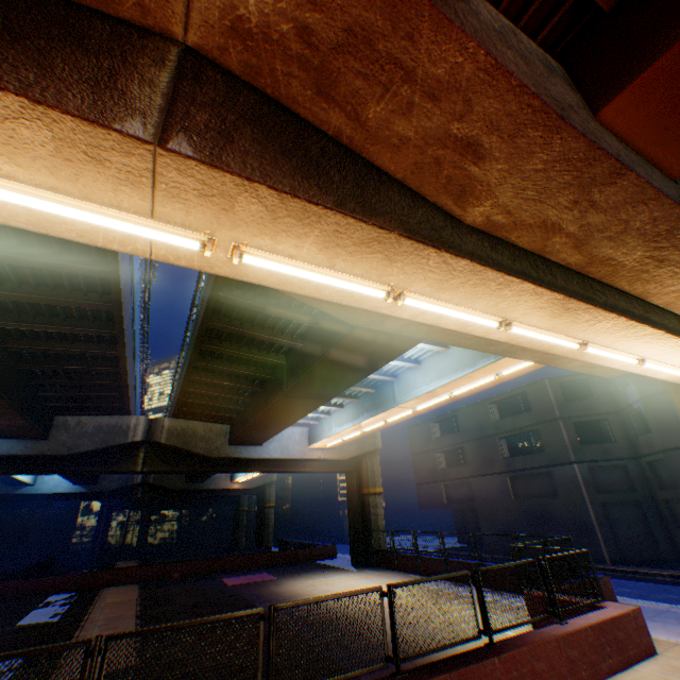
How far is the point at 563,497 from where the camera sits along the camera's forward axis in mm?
23141

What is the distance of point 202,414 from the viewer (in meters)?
21.2

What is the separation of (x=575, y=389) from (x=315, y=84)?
2883cm

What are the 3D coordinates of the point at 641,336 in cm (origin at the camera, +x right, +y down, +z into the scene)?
(579, -7, 654)

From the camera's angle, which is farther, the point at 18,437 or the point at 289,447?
the point at 289,447

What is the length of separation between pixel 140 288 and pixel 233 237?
37.1 feet

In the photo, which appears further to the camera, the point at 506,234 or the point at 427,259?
the point at 506,234

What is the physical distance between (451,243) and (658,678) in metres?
10.3

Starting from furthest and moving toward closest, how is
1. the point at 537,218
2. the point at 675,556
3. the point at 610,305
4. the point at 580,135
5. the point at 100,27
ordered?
the point at 675,556, the point at 610,305, the point at 537,218, the point at 580,135, the point at 100,27

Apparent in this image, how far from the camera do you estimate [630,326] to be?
6.14 m

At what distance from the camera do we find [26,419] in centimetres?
1432

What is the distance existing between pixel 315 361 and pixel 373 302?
6.27m

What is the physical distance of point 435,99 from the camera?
11.2ft

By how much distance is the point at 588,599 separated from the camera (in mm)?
9391

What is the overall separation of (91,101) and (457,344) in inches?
288

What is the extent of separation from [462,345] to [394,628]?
571cm

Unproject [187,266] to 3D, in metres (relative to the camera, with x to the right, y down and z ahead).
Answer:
(-1.80, -0.87, 4.02)

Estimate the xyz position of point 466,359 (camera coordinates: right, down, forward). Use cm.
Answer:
(462, 72, 1238)

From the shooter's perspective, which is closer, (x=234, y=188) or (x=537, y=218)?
(x=234, y=188)

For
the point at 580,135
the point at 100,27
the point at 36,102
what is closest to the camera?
the point at 36,102

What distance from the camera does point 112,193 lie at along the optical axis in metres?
3.08

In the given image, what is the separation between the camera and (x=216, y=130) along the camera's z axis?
3088 millimetres

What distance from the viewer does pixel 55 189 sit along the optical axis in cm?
301
